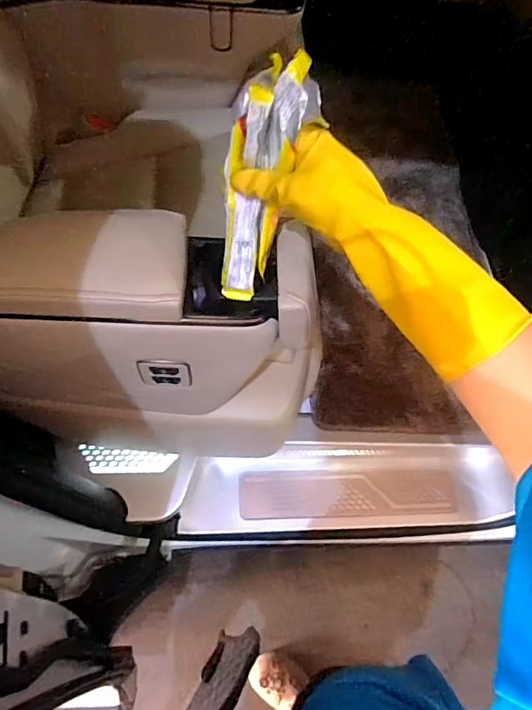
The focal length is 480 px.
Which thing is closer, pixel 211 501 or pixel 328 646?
pixel 211 501

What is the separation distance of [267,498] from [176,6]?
90.4 centimetres

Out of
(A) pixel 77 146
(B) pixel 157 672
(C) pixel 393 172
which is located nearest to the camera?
(A) pixel 77 146

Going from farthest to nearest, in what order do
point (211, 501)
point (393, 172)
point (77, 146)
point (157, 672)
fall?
1. point (393, 172)
2. point (157, 672)
3. point (211, 501)
4. point (77, 146)

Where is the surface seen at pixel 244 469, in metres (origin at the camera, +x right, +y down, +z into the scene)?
(-0.044, 0.241, 1.019)

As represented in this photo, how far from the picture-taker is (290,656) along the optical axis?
121.4 centimetres

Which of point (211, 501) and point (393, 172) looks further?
point (393, 172)

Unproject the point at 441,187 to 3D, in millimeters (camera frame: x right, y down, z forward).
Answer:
(494, -472, 1363)

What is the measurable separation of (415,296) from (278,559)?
1.10 metres

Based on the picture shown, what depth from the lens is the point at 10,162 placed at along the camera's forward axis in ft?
2.60

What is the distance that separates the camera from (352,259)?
376mm

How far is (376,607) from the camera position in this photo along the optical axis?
3.957 feet

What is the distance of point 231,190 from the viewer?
1.377 ft

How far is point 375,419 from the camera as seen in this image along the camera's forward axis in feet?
3.21

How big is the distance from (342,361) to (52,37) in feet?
2.46

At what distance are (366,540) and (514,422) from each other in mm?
767

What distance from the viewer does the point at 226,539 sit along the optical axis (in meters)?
0.97

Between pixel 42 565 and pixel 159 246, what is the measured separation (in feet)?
2.11

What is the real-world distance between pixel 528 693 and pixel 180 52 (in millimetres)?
915

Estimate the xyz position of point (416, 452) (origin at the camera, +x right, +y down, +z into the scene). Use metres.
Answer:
(0.303, 0.195, 0.976)

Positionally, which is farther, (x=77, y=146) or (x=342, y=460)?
(x=342, y=460)

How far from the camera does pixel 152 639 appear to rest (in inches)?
46.33

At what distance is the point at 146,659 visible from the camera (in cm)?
116.2
